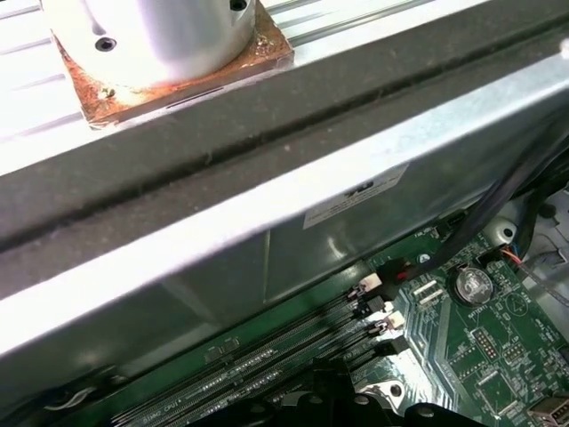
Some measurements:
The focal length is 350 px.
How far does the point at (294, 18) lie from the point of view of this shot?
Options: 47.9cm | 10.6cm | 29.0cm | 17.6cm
29.0cm
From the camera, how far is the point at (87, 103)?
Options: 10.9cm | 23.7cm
23.7cm
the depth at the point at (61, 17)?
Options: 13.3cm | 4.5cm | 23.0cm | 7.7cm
23.0cm
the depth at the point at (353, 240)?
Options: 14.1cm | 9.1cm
14.1cm
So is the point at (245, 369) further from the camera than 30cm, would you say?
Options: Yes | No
No
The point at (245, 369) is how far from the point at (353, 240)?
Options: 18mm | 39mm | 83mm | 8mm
83mm
